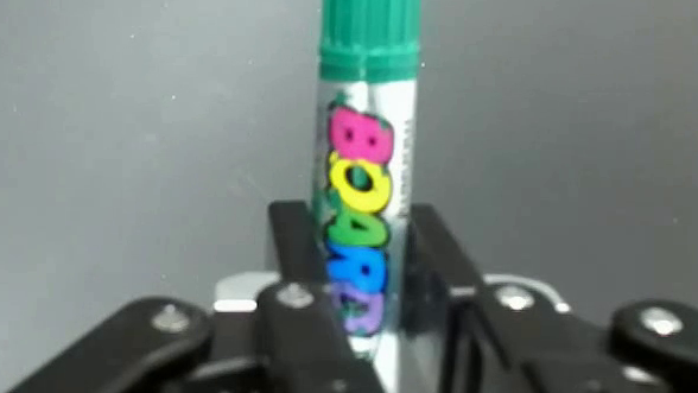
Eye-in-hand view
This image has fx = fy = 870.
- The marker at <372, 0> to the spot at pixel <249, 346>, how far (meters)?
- 0.063 meters
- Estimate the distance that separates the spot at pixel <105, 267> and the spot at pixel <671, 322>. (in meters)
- 0.211 meters
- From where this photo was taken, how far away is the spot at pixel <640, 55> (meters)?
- 0.460 meters
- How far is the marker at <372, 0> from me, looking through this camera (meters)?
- 0.149 meters
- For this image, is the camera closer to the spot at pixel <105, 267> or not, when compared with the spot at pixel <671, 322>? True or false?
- false
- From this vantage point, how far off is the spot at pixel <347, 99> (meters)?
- 0.153 meters
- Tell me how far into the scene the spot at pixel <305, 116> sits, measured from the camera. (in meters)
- 0.361 meters
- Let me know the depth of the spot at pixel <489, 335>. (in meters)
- 0.127 meters
